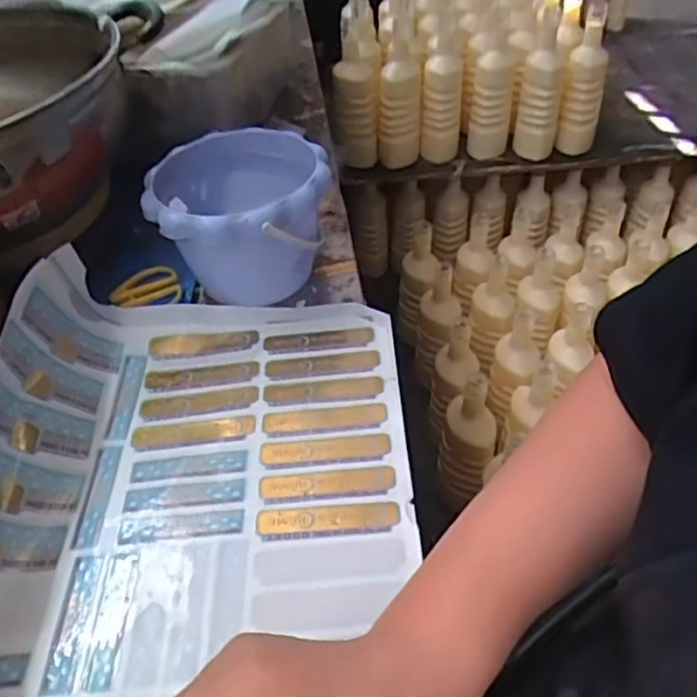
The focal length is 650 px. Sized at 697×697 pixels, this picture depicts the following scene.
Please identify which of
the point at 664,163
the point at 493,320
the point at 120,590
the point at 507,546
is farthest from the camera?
the point at 664,163

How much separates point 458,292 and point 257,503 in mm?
862

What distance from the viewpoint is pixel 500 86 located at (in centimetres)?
118.5

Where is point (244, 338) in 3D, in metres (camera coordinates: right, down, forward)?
(-0.089, -0.009, 0.557)

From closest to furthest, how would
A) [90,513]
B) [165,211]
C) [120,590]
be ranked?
[120,590], [90,513], [165,211]

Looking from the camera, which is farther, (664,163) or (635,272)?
(664,163)

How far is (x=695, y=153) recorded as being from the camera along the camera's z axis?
1.283m

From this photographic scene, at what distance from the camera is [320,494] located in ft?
1.453

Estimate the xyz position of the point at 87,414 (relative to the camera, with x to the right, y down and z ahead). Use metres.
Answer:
(-0.199, 0.050, 0.500)

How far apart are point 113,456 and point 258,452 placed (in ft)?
0.364

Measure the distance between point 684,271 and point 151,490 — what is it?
36.3cm

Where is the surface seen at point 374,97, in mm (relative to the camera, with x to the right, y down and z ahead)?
(47, -460, 1196)

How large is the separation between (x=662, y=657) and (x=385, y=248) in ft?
4.169

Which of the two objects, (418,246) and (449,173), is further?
(449,173)

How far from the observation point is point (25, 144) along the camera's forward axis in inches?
18.29

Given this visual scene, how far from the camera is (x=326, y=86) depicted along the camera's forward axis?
117.4 cm

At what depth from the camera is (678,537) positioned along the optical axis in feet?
0.802

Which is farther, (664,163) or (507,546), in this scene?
(664,163)

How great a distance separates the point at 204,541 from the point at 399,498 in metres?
0.131

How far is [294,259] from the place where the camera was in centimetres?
55.0

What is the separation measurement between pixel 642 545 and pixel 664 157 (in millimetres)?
1215

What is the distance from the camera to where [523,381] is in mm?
973

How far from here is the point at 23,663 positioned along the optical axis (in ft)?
1.254
